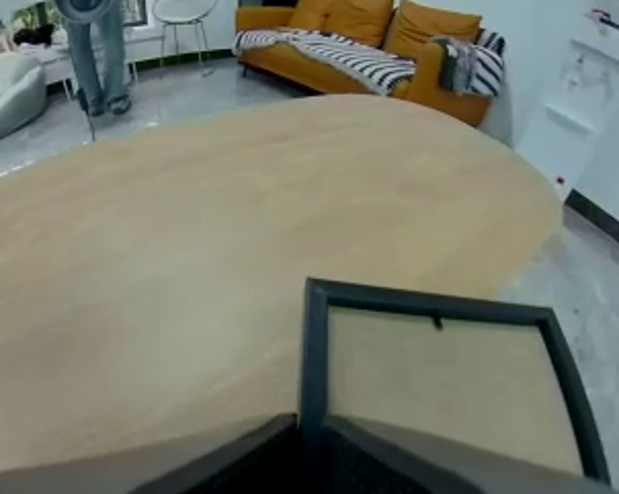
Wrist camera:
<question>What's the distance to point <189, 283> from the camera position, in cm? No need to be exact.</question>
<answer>24 centimetres</answer>
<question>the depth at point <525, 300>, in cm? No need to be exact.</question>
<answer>83 centimetres</answer>
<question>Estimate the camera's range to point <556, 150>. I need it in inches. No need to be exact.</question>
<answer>41 inches</answer>
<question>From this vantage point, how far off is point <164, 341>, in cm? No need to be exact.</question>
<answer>20 centimetres</answer>
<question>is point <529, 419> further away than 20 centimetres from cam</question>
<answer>no</answer>
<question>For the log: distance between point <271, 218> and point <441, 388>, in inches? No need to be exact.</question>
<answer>9 inches</answer>
